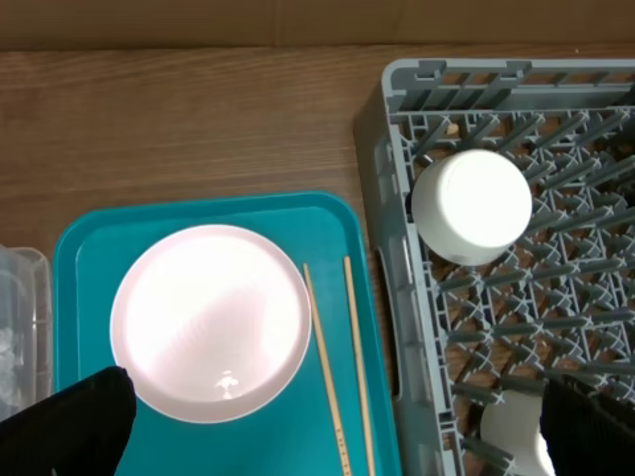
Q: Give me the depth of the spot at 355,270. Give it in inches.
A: 18.0 in
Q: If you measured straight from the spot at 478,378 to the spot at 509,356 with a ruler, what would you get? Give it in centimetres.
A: 4.5 cm
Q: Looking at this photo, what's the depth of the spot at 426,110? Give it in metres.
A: 0.496 m
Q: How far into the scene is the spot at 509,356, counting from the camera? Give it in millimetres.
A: 455 mm
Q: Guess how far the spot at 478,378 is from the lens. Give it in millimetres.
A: 446 mm
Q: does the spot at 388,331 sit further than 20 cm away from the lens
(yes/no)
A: yes
